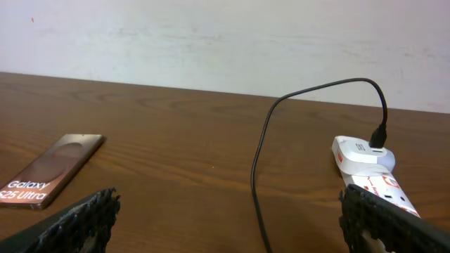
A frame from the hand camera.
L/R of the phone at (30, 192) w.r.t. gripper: left
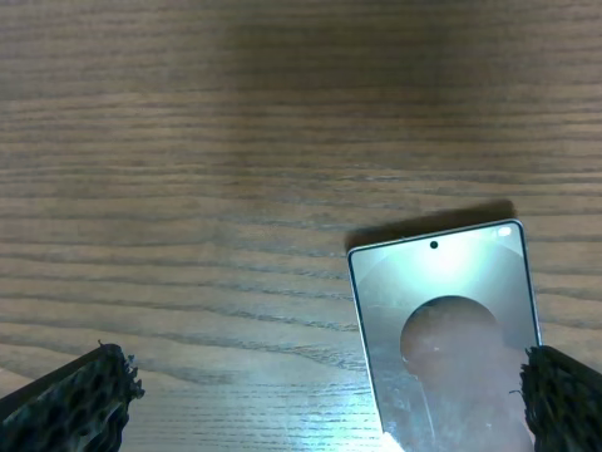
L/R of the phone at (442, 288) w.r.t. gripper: right
